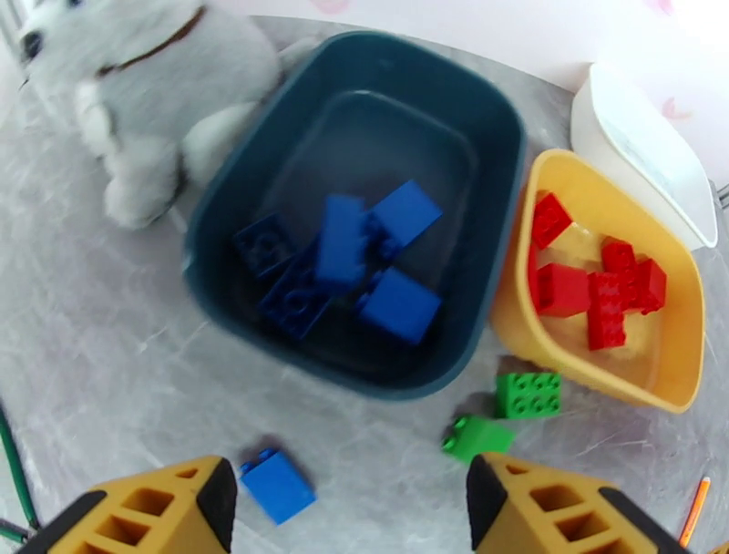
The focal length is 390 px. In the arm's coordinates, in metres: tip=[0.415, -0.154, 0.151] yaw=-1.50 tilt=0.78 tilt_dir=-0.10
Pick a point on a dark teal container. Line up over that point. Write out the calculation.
Dark teal container: at (507, 210)
Spot straight below the gripper: (316, 429)
Error right in the picture ≈ 0.105 m
Error up in the picture ≈ 0.128 m
Picture right, in the arm's axes = (cos(yaw), sin(yaw)) = (cos(-1.50), sin(-1.50)) = (0.071, -0.997)
Picture up, in the arm's axes = (-sin(yaw), cos(yaw)) = (0.997, 0.071)
Move = error right × picture right + error up × picture up = 0.105 × (0.071, -0.997) + 0.128 × (0.997, 0.071) = (0.135, -0.096) m
Target = tip + move = (0.415, -0.154) + (0.135, -0.096) = (0.550, -0.250) m
Length of the move = √(0.135² + (-0.096)²) = 0.166 m
Lined up to begin with (within 0.02 m)? 0.166 ≥ 0.02, so no
